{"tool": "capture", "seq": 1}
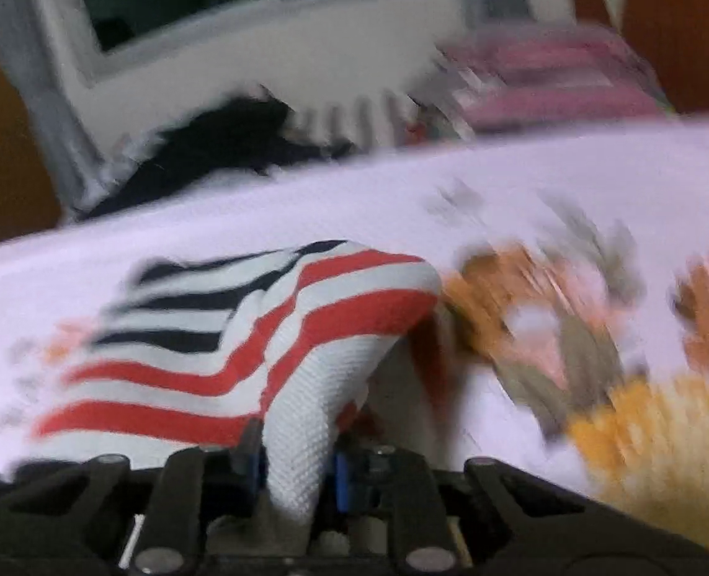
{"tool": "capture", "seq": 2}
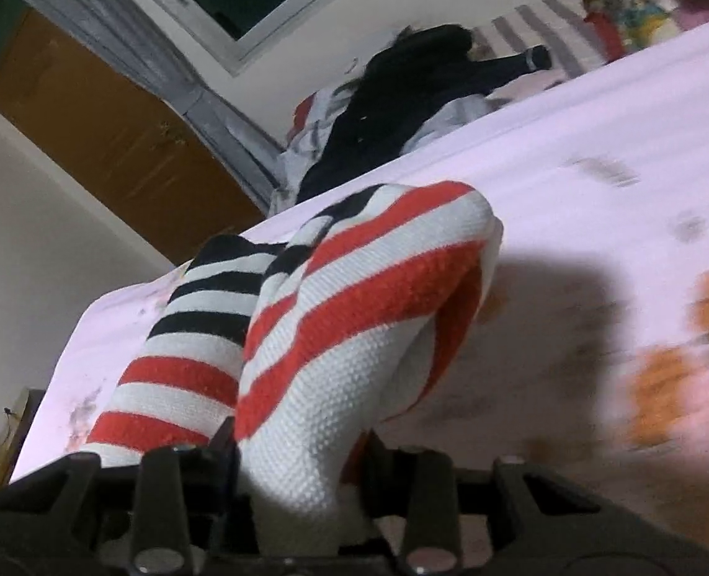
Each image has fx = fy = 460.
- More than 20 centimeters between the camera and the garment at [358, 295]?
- no
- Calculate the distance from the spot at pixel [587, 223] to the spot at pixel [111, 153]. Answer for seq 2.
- 242.1 centimeters
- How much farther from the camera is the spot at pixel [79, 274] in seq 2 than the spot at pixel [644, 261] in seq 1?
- 198.8 centimeters
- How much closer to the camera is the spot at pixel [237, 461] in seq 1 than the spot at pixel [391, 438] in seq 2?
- 17.3 centimeters
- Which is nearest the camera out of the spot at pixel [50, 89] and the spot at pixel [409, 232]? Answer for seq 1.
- the spot at pixel [409, 232]
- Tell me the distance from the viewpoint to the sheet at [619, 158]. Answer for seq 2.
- 29.6 centimeters
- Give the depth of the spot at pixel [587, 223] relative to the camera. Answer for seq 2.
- 28.4 centimeters
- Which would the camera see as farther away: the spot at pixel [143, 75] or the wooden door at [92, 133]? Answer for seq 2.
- the wooden door at [92, 133]
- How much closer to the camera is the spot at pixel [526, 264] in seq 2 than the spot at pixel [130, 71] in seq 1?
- 135.2 centimeters
